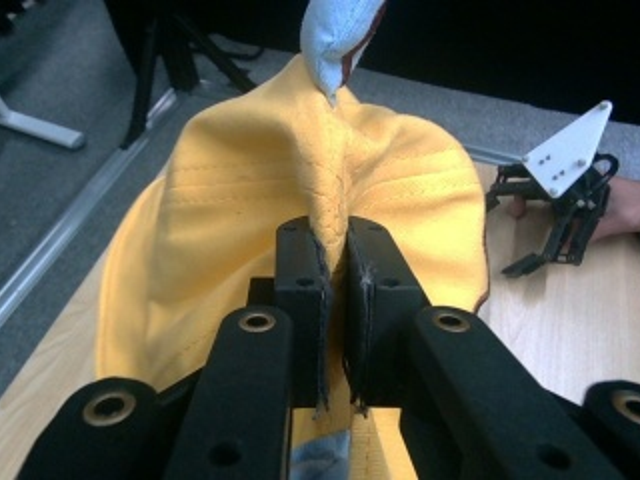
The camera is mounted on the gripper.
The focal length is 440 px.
> Find the depth of point (223, 261). (Unit: inches) Roughly is fine.
6 inches
> Depth estimate for point (291, 179), please. (Unit: inches) Roughly is fine.
5 inches
> please estimate depth for point (165, 113)
(Unit: inches) Roughly is fine.
63 inches
